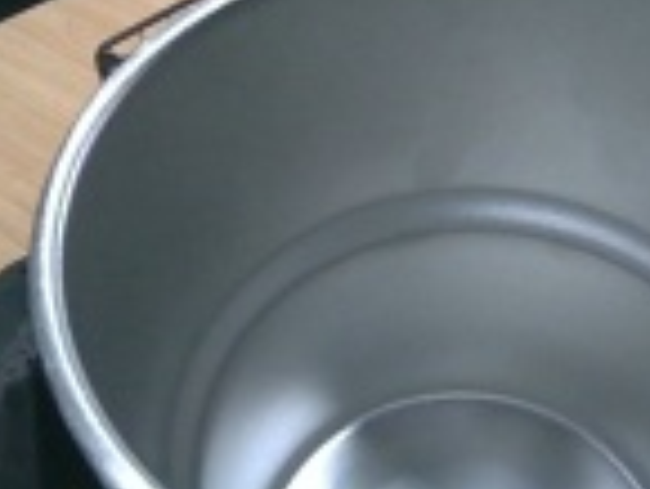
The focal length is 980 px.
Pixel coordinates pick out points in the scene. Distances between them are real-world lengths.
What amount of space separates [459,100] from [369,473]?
2.02 inches

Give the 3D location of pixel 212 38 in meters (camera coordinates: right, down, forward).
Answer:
(-0.010, -0.019, 0.092)

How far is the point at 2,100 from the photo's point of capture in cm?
48.6

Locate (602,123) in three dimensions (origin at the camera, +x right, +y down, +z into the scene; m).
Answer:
(0.032, -0.014, 0.108)

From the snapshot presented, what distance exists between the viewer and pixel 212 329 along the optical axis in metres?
0.11

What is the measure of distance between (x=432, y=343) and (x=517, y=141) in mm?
33

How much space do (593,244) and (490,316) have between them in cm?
1.9

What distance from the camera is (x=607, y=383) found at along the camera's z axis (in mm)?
127

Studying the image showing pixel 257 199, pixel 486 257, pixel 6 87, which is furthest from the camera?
pixel 6 87

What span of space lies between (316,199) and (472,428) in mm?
43

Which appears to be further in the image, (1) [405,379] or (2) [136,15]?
(2) [136,15]

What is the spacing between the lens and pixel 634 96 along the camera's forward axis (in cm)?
10.4

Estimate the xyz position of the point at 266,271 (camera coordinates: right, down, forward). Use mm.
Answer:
(-6, 3, 114)

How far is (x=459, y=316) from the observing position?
0.13 m

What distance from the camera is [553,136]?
0.371ft

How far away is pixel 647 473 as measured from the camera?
4.81 inches

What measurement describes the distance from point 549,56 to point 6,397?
6.6cm

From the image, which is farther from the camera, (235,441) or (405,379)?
(405,379)

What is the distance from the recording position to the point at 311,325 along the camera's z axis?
4.89 inches

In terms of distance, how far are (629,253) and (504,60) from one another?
29 mm

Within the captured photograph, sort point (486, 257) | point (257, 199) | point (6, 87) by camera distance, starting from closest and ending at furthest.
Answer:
point (257, 199) < point (486, 257) < point (6, 87)

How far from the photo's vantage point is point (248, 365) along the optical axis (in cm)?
11.6
